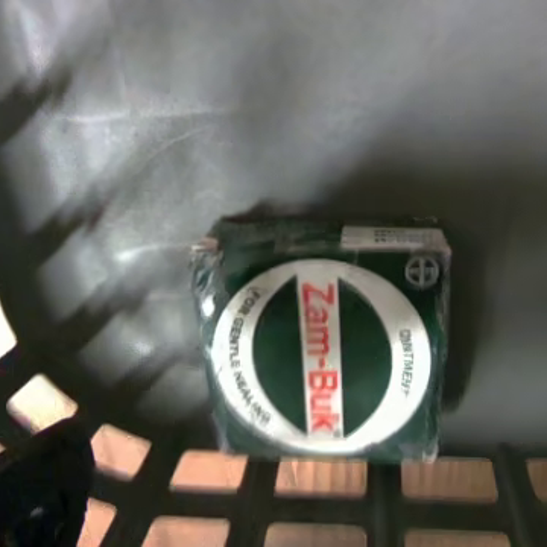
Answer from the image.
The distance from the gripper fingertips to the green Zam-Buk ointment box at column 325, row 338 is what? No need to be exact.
0.03 m from the fingertips.
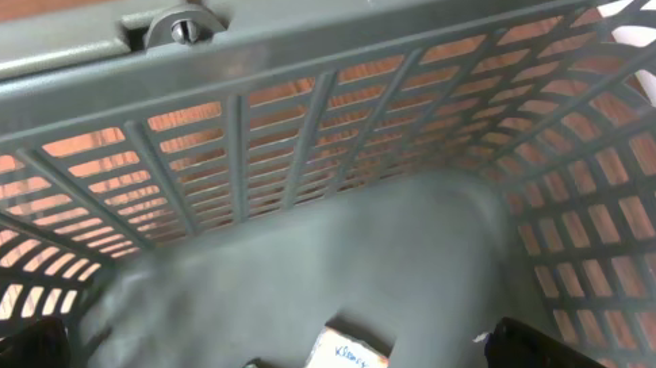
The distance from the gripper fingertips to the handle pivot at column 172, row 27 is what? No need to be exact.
0.09 m from the fingertips.
